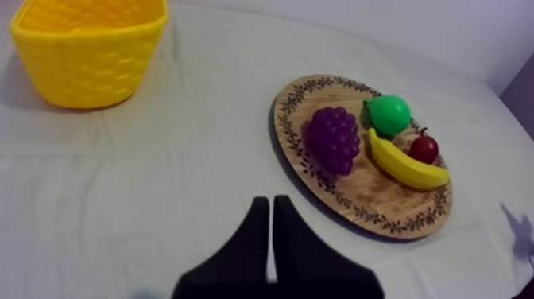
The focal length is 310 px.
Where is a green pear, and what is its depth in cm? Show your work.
Position in the image: (389, 114)
Endpoints: (383, 95), (396, 135)
Apparent size = sqrt((396 - 383)**2 + (135 - 95)**2) = 42 px
Actual size ~ 6.8 cm
Depth = focal length * actual size / apparent size = 310 * 6.8 / 42 = 50.2 cm
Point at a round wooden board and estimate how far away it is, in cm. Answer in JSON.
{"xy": [381, 212], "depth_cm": 37.4}
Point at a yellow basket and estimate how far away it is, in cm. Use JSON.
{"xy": [88, 48], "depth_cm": 26.4}
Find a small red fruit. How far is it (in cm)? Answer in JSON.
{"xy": [423, 149], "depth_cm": 45.4}
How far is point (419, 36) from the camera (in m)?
0.812
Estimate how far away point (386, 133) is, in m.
0.485
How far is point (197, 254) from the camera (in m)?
0.274
